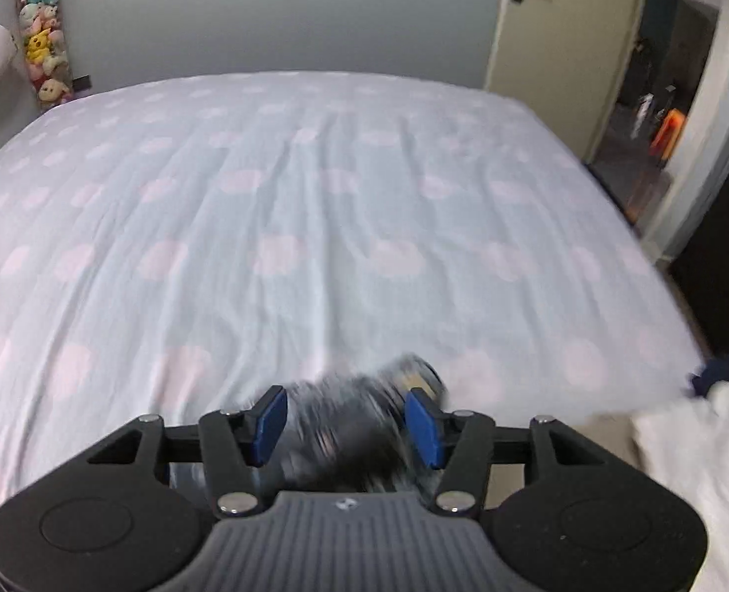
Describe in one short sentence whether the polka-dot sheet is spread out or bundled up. The polka-dot sheet is spread out over the bed, with some wrinkles.
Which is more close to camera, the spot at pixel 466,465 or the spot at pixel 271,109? the spot at pixel 466,465
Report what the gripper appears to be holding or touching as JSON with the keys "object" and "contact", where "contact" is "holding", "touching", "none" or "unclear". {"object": "dark grey, crumpled cloth-like item between the fingers", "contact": "unclear"}
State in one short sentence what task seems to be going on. The gripper seems to be handling a dark, crumpled cloth-like item on or beside a bed, though the exact task is unclear.
